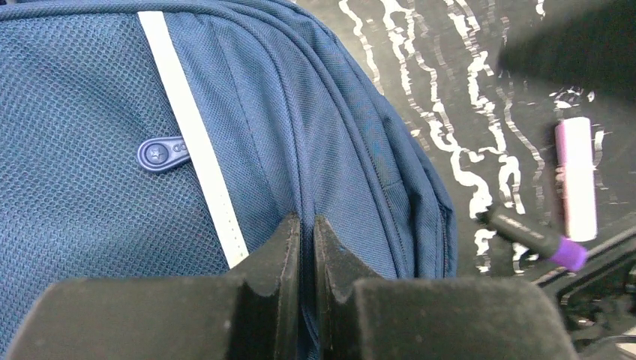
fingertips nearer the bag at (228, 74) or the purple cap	the bag
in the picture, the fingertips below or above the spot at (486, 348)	above
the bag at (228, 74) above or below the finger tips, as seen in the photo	above
